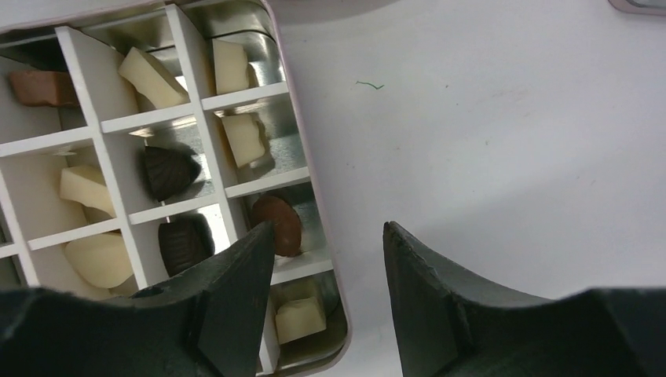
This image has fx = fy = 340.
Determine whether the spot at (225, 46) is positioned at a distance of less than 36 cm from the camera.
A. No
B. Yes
B
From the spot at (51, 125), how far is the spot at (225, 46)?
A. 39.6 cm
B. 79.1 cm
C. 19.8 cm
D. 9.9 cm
D
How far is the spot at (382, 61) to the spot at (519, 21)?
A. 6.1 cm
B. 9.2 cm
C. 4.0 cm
B
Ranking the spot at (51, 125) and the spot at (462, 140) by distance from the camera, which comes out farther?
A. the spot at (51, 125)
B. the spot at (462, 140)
B
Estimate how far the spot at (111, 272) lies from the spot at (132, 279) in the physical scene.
1.1 cm.
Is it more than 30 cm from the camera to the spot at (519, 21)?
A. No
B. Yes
A
